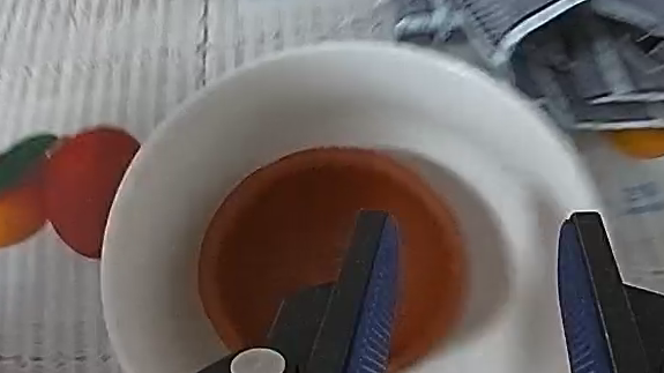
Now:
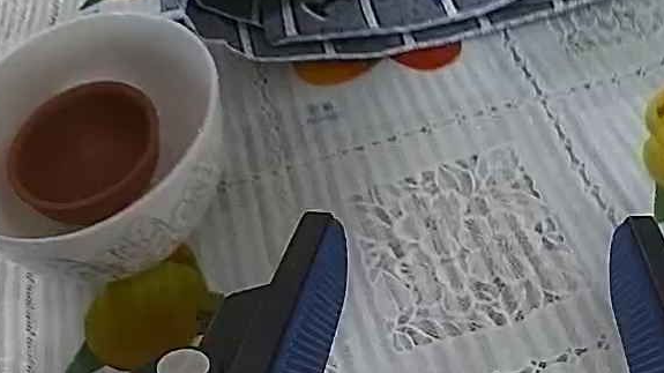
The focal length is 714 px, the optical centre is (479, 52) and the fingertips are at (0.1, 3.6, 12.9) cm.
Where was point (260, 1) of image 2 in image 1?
[567, 34]
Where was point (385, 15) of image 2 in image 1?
out of view
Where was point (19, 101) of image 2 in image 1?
[217, 165]
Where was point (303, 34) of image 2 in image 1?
[627, 91]
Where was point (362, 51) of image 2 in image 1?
out of view
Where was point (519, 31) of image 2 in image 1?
out of view
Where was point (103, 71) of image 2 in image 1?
[355, 124]
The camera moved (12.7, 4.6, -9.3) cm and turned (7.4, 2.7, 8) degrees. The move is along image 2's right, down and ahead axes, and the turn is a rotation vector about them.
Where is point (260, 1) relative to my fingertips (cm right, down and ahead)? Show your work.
Same point in image 1: (567, 34)
Lens distortion: small
Corrected for the turn = (567, 34) rotated by (-7.4, -2.7, -8) degrees = (536, 116)
Disparity in x = 536 - 260 = 276 px
Pixels from centre = 536 - 479 = 57 px
Depth = (focal length * move right - pixels from centre * move ahead) / disparity = (714 * 12.7 - 57 * (-9.3)) / 276 = (9067.8 - (-530.1)) / 276 = 9597.9 / 276 = 34.8 cm
Right of the camera ~ -11.0 cm
Down from the camera ~ -2.6 cm
From the fingertips = (right, down, depth) - fingertips = (-11.0, -2.6, 34.8) - (0.1, 3.6, 12.9) = (-11.1, -6.2, 21.9) cm
If I closed now, would that point be between the fingertips? no
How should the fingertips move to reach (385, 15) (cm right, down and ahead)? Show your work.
Same point in image 1: out of view, so can't triangulate
Depth by eye ~ 34.8 cm
Right of the camera = (x - centre x) * depth / focal length = (385 - 479) * 34.8 / 714 = -4.6 cm
Down from the camera = (y - centre y) * depth / focal length = (15 - 52) * 34.8 / 714 = -1.8 cm
From the fingertips = (right, down, depth) - fingertips = (-4.6, -1.8, 34.8) - (0.1, 3.6, 12.9) = (-4.7, -5.4, 21.9) cm
If I closed now, would that point be between the fingertips? no
